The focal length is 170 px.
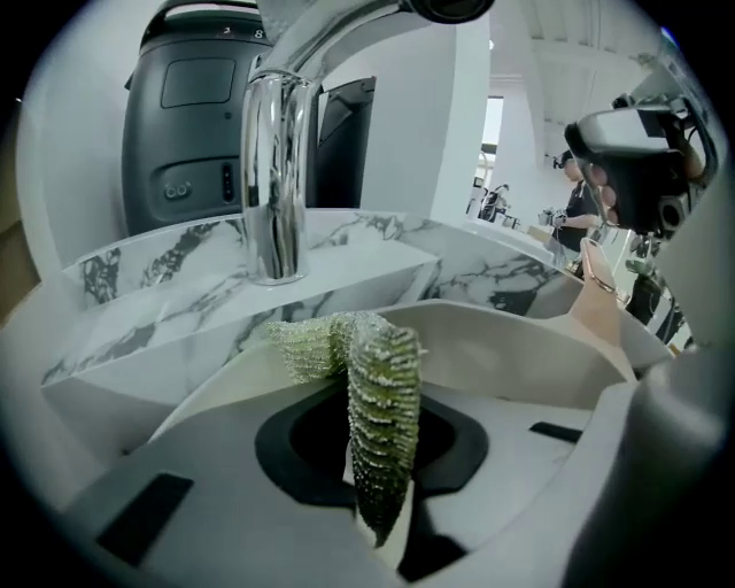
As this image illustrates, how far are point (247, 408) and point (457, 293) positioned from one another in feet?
0.816

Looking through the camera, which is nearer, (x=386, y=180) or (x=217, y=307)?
(x=217, y=307)

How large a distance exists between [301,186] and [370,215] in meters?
0.122

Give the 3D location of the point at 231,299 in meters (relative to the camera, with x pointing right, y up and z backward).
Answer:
(-0.087, -0.006, -0.097)

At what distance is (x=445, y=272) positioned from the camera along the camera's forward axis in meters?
0.232

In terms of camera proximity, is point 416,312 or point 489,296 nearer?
point 416,312

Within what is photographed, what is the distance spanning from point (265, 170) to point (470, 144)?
1.594 ft

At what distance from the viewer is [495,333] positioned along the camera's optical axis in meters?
0.100

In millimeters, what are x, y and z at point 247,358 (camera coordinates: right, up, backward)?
(-71, -41, -89)

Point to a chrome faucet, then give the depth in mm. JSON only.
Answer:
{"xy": [271, 172], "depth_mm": 83}

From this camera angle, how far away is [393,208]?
0.418 m

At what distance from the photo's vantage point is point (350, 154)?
2.041ft

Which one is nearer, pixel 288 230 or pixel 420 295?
pixel 288 230

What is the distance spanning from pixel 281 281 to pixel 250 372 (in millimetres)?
64

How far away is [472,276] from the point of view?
203 millimetres

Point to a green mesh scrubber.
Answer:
(380, 414)

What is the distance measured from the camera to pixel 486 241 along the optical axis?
0.584 feet

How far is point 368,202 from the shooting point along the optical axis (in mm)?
485

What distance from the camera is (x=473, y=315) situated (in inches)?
4.08
